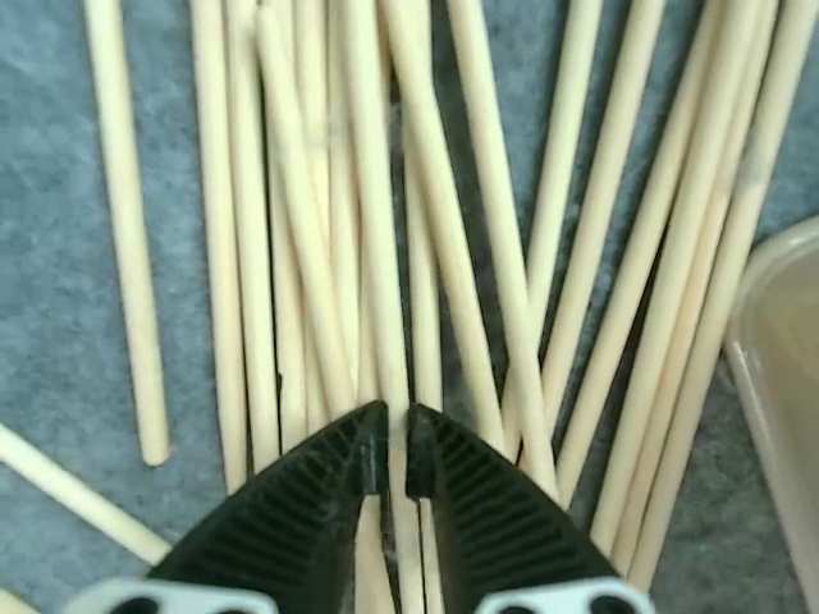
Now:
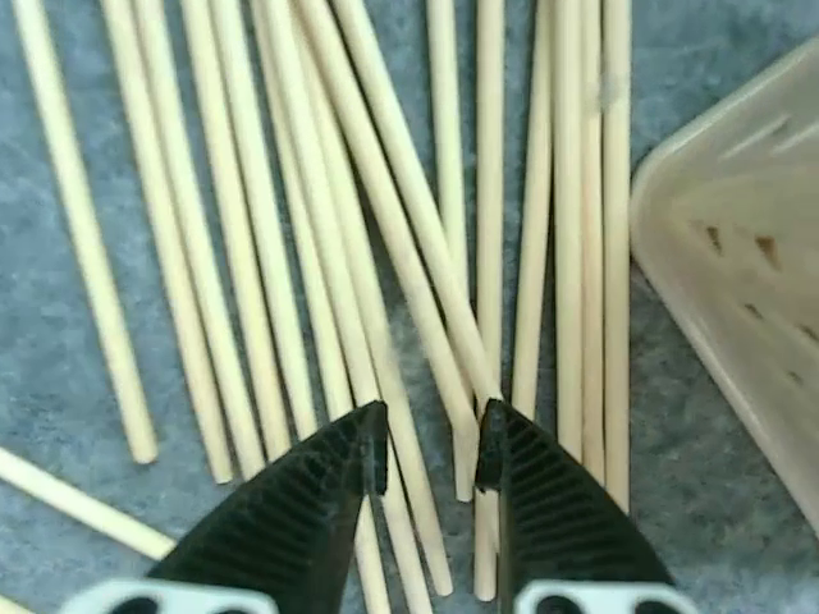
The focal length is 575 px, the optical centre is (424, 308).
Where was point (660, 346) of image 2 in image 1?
[720, 439]
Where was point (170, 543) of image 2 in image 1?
[169, 546]
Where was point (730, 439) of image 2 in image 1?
[762, 539]
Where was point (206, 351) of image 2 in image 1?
[238, 358]
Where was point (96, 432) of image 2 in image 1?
[102, 421]
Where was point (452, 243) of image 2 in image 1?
[533, 293]
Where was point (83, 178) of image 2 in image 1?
[133, 146]
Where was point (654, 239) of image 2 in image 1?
[752, 338]
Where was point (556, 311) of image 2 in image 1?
[622, 385]
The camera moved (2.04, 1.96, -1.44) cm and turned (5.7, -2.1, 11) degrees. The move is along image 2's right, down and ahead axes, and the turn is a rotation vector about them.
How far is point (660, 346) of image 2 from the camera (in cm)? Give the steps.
In image 1: (720, 439)
Lens distortion: small
Without the rotation = (720, 439) rotated by (-5.7, 2.1, -11) degrees = (781, 439)
Disparity in x = 781 - 660 = 121 px
Pixels from centre = 781 - 424 = 357 px
Depth = (focal length · move right - pixels from centre · move ahead) / disparity = (575 · 2.04 - 357 · (-1.44)) / 121 = (1173 - (-514.08)) / 121 = 1687.08 / 121 = 13.9 cm
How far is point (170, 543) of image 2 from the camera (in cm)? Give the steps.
In image 1: (169, 546)
Lens distortion: small
Without the rotation = (169, 546) rotated by (-5.7, 2.1, -11) degrees = (238, 657)
Disparity in y = 657 - 543 = 114 px
Pixels from centre = 657 - 308 = 349 px
Depth = (focal length · move down - pixels from centre · move ahead) / disparity = (575 · 1.96 - 349 · (-1.44)) / 114 = (1127 - (-502.56)) / 114 = 1629.56 / 114 = 14.3 cm
